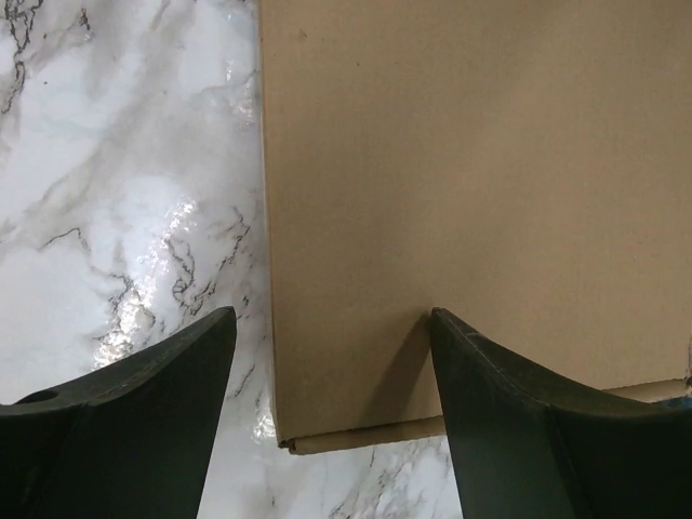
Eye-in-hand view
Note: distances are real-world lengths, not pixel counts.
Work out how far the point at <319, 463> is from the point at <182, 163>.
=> 0.159 m
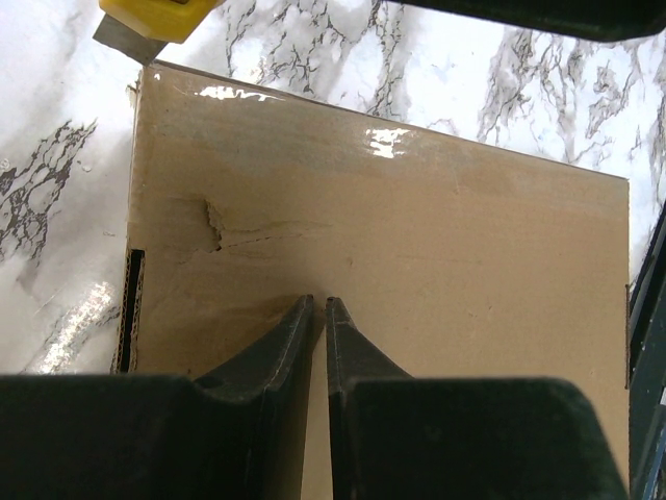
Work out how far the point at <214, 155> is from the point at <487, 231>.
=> 0.124 m
